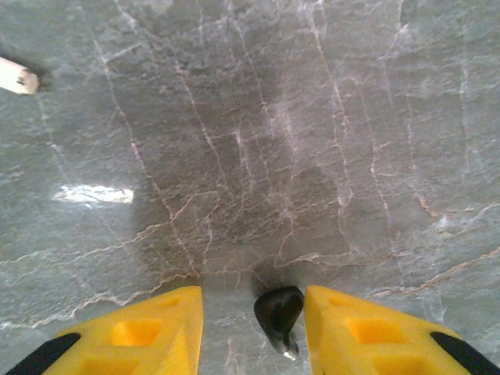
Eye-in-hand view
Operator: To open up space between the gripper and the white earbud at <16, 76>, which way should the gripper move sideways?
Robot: right
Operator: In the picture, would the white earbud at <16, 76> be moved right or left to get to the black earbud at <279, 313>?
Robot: right
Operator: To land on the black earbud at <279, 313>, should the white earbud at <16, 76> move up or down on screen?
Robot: down
